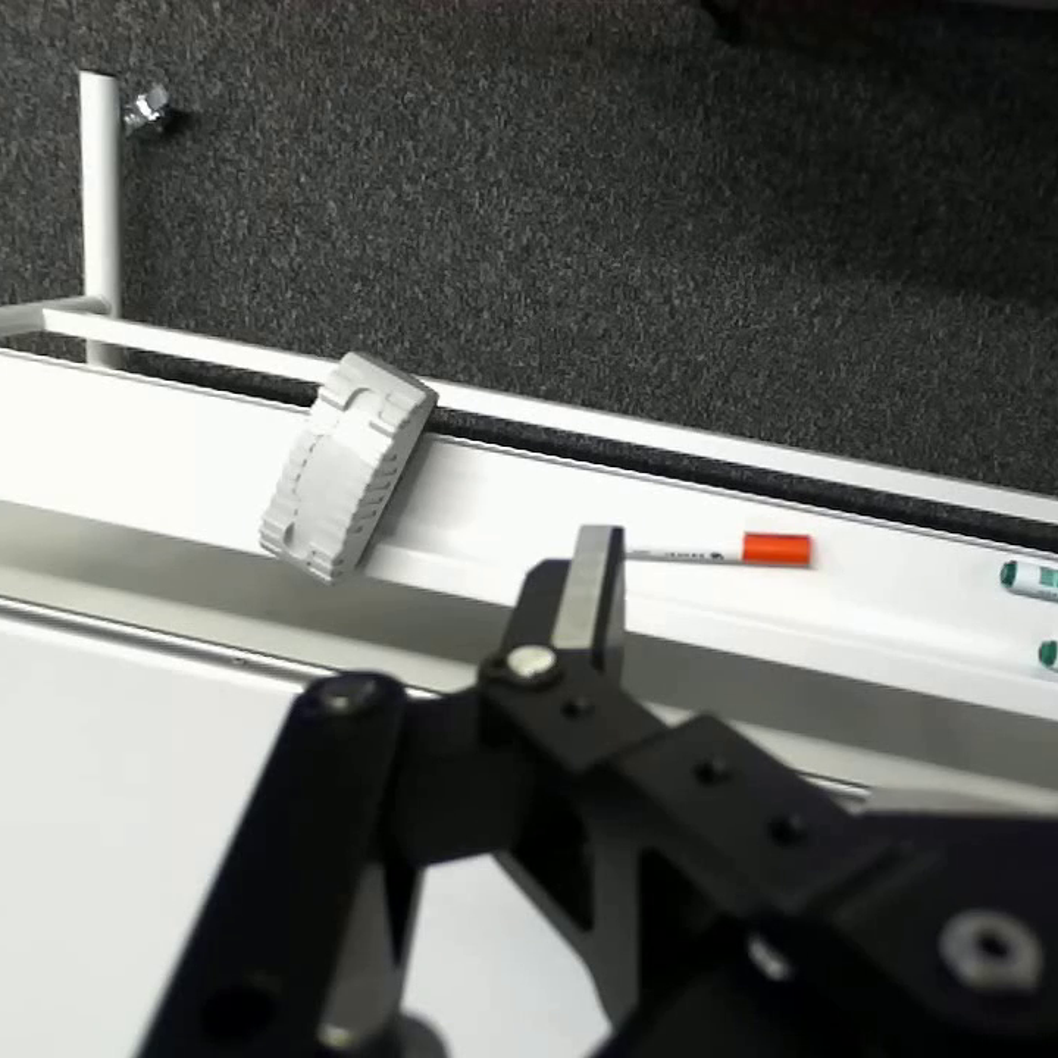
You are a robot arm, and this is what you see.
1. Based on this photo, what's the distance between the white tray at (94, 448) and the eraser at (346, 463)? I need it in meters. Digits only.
0.231
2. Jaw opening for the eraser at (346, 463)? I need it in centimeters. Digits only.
6.0
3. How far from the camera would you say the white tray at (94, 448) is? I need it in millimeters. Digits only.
699
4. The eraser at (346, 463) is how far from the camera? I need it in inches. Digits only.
22.9
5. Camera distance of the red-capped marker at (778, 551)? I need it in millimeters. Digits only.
634
